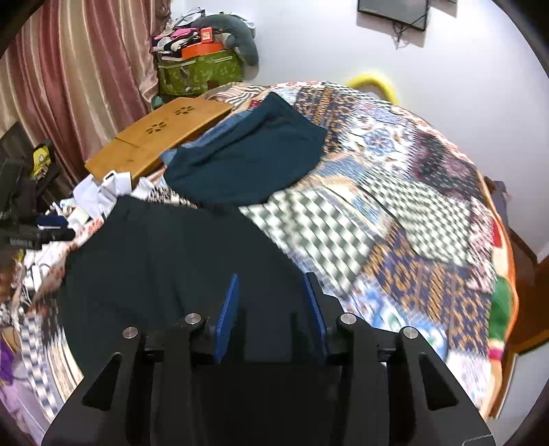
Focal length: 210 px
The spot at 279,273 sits 20.1 cm from the camera.
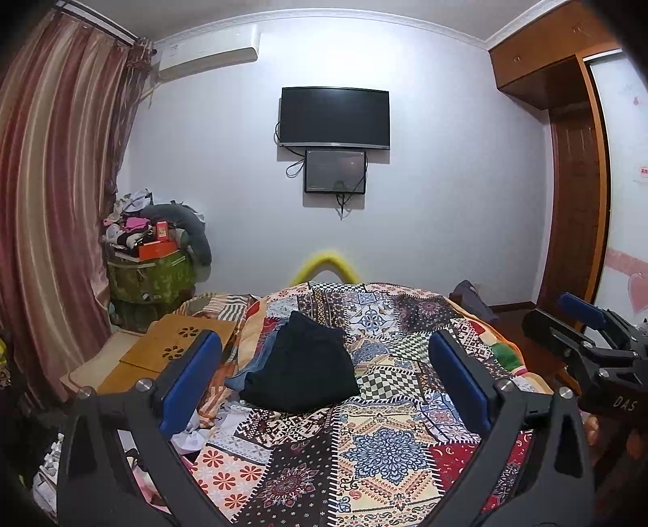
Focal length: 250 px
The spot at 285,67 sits 136.8 cm from the camera.
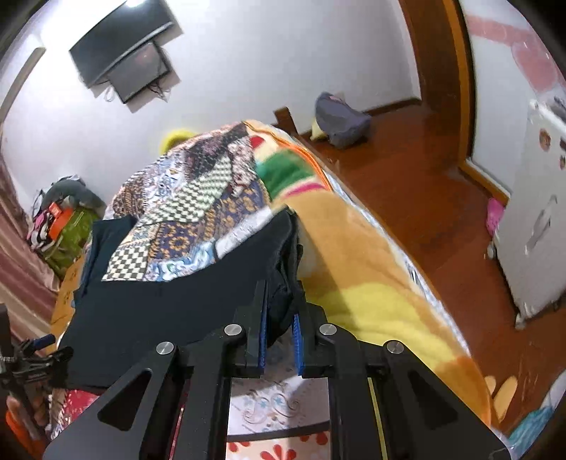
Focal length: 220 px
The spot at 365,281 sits 19.8 cm from the camera.
